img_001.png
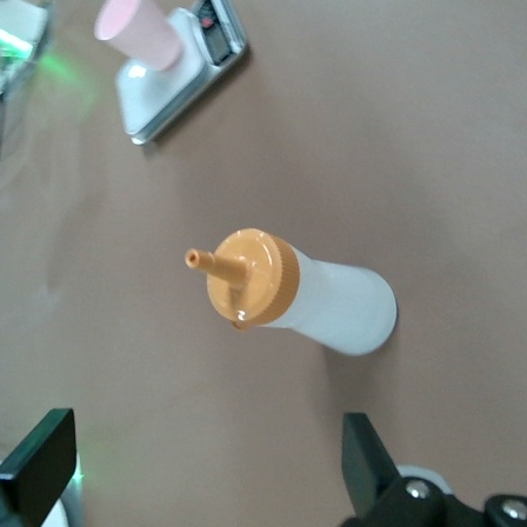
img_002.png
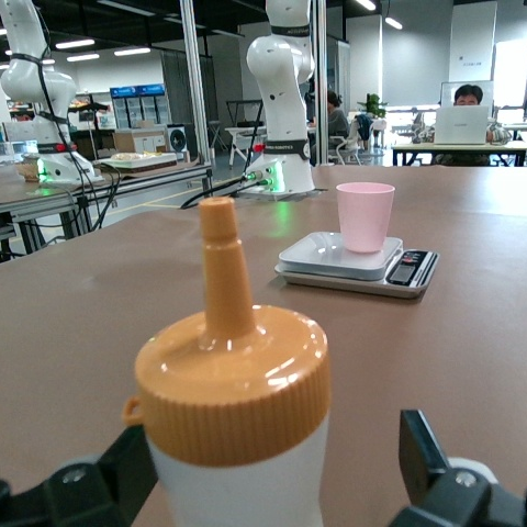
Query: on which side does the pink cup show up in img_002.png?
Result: Right.
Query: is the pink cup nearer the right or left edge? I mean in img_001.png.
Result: Left.
